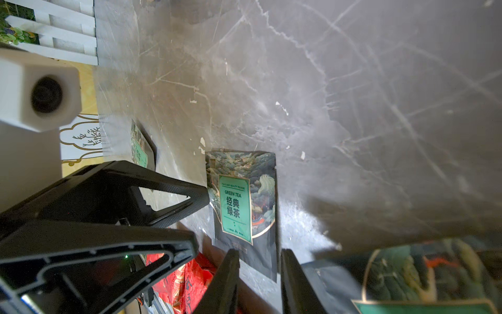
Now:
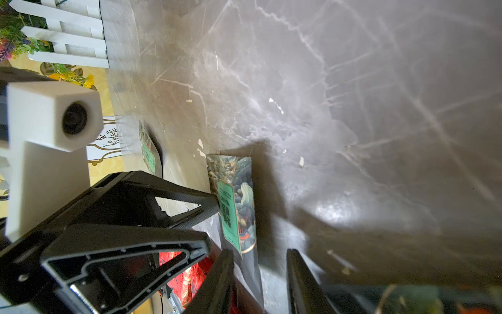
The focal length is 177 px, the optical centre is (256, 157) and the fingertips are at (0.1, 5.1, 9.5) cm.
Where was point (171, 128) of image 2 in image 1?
[170, 127]
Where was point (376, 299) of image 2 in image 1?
[364, 265]
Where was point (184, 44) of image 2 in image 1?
[192, 49]
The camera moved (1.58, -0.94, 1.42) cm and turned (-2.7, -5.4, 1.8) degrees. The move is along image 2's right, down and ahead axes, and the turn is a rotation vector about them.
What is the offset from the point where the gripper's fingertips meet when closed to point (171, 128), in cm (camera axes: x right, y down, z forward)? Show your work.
In image 1: (170, 127)
Lens distortion: small
With the camera's turn undone = (170, 127) rotated by (2.7, 5.4, -1.8) degrees = (188, 122)
Parallax in x = 188 - 171 = 17 px
Pixels from centre = 188 - 256 = -68 px
Depth = (focal length * move right - pixels from centre * move ahead) / parallax = (177 * 1.58 - (-68) * 1.42) / 17 = (279.66 - (-96.56)) / 17 = 376.22 / 17 = 22.1 cm
Right of the camera = (x - centre x) * depth / focal length = (171 - 256) * 22.1 / 177 = -10.6 cm
Down from the camera = (y - centre y) * depth / focal length = (128 - 157) * 22.1 / 177 = -3.6 cm
From the fingertips = (right, down, depth) - fingertips = (-10.6, -3.6, 22.1) - (0.1, 5.1, 9.5) = (-10.7, -8.7, 12.6) cm
Would the fingertips close on that exact spot? no
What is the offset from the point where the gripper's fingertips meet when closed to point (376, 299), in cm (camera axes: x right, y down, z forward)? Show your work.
In image 1: (364, 265)
Lens distortion: small
With the camera's turn undone = (364, 265) rotated by (2.7, 5.4, -1.8) degrees = (388, 257)
Parallax in y = 257 - 299 = -42 px
Pixels from centre = 257 - 157 = 100 px
Depth = (focal length * move down - pixels from centre * move ahead) / parallax = (177 * (-0.94) - 100 * 1.42) / (-42) = (-166.38 - 142) / (-42) = -308.38 / (-42) = 7.3 cm
Right of the camera ≈ 5.0 cm
Down from the camera ≈ 5.5 cm
From the fingertips = (right, down, depth) - fingertips = (5.0, 5.5, 7.3) - (0.1, 5.1, 9.5) = (4.9, 0.4, -2.2) cm
Would the fingertips close on that exact spot? maybe
